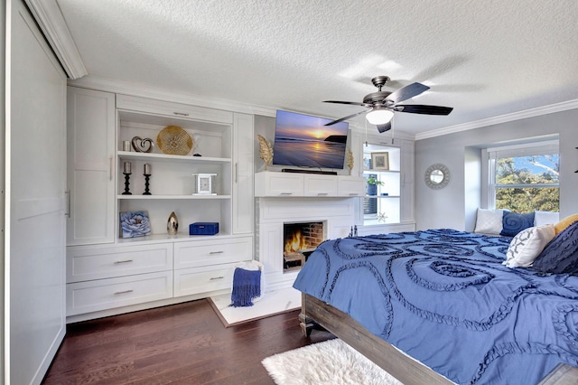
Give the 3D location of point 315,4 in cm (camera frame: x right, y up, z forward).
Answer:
(16, 116, 177)

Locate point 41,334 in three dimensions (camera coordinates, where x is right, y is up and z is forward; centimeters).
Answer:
(-162, -93, 187)

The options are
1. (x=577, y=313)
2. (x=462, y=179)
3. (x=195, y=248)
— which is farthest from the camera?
(x=462, y=179)

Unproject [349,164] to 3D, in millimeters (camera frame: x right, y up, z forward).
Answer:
(938, 424, 4418)

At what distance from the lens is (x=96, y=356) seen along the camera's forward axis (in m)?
2.18

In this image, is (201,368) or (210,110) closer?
(201,368)

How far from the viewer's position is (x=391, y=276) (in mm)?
1754

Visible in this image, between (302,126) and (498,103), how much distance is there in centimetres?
245

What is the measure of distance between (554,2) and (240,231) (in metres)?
3.34

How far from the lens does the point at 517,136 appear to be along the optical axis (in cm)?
396

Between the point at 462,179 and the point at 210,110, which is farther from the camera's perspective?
the point at 462,179

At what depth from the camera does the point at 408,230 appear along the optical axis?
5.30 metres

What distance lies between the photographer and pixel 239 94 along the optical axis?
132 inches

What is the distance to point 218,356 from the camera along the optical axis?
85.5 inches

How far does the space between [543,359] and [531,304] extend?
21cm

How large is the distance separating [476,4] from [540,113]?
2898 millimetres

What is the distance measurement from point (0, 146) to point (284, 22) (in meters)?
1.77

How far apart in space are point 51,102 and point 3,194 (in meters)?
0.99

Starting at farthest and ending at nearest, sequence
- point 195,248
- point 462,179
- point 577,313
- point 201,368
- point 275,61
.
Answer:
1. point 462,179
2. point 195,248
3. point 275,61
4. point 201,368
5. point 577,313

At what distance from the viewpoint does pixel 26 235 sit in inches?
65.2

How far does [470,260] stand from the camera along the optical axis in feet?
6.19

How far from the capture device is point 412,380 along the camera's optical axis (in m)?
1.59

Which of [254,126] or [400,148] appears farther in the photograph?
[400,148]
